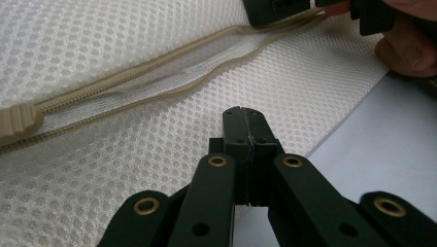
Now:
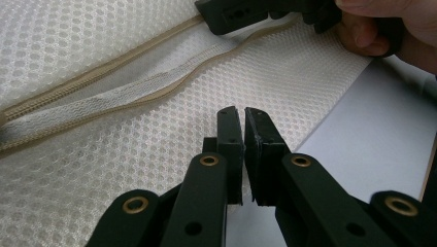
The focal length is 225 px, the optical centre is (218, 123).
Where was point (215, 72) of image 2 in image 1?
[232, 74]
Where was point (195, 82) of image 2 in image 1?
[211, 83]
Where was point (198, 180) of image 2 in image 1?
on the gripper
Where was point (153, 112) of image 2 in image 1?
[170, 111]
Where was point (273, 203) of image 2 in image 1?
on the gripper
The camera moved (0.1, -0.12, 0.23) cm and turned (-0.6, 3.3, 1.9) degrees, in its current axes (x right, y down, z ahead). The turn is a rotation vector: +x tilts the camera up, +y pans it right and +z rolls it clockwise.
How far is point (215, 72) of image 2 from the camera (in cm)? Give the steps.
Same point in image 1: (232, 74)
Lens distortion: small
Without the rotation = (232, 74) rotated by (0.6, -3.3, -1.9) degrees = (217, 71)
Disparity in x = 217 - 215 = 2 px, too small to triangulate
Depth ~ 14.7 cm
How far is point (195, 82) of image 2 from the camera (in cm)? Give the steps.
Same point in image 1: (211, 83)
Lens distortion: small
Without the rotation = (211, 83) rotated by (0.6, -3.3, -1.9) degrees = (197, 81)
Disparity in x = 197 - 195 = 2 px, too small to triangulate
Depth ~ 13.9 cm
